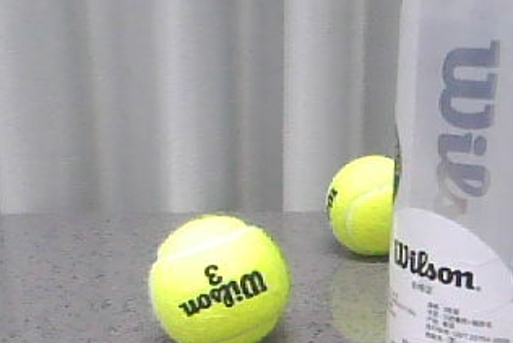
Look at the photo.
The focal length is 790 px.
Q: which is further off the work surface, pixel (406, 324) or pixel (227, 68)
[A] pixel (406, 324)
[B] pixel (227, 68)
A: B
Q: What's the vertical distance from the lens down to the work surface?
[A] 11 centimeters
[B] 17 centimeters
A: B
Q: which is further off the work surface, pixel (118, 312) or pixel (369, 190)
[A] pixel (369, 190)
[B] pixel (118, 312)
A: A
